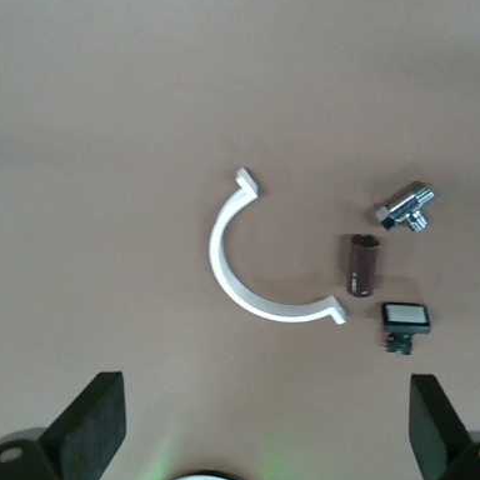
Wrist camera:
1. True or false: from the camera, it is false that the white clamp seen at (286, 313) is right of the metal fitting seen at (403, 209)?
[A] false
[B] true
[B]
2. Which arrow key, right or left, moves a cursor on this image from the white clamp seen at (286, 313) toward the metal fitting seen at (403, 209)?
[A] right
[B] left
[A]
